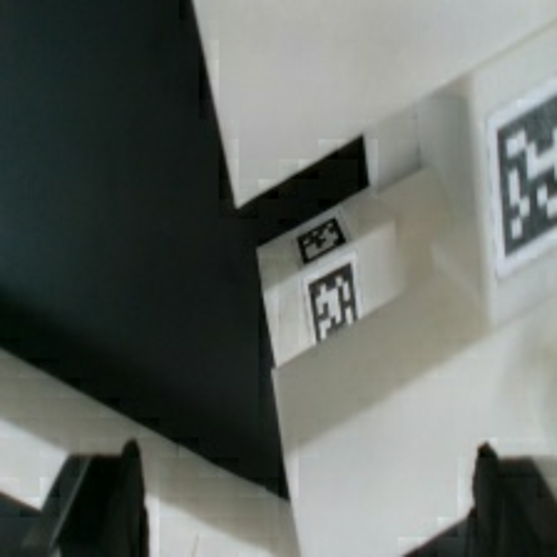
<question>Which would the camera see as farther away: pixel (237,498) or pixel (108,476)?
Options: pixel (237,498) | pixel (108,476)</question>
<answer>pixel (237,498)</answer>
<question>Can you see whether pixel (257,478) or pixel (299,68) is farther from the camera?
Options: pixel (257,478) | pixel (299,68)</question>
<answer>pixel (257,478)</answer>
<question>Tell me whether pixel (346,525) is closer to the camera than pixel (23,53).
Options: Yes | No</question>
<answer>Yes</answer>
<question>What's the camera depth reading for pixel (540,225)?
Options: 16.1 inches | 4.1 inches | 6.5 inches | 10.2 inches</question>
<answer>4.1 inches</answer>
